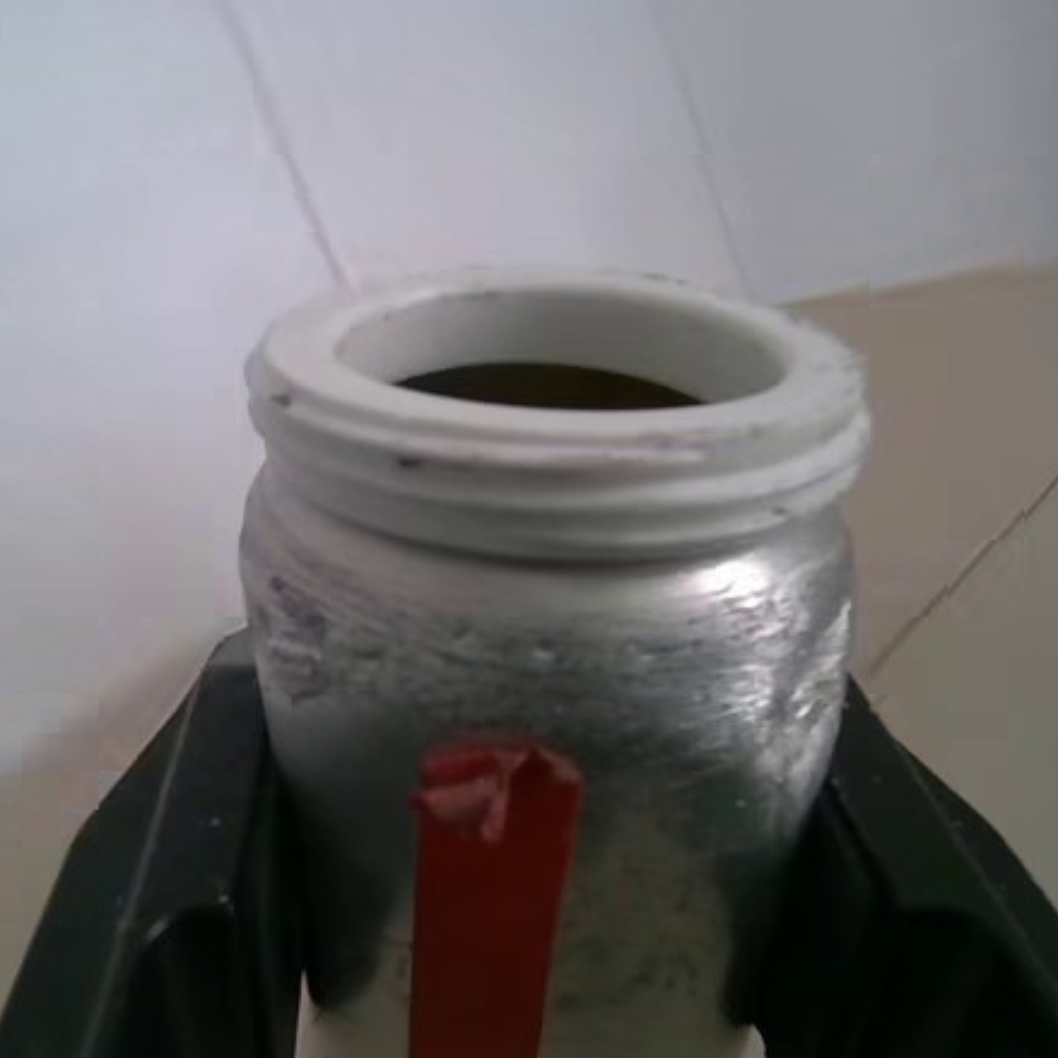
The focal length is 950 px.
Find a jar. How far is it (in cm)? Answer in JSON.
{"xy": [500, 543], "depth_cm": 5.3}
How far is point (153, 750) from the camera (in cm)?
6.9
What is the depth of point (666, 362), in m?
0.068
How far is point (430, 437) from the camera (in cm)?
5.3
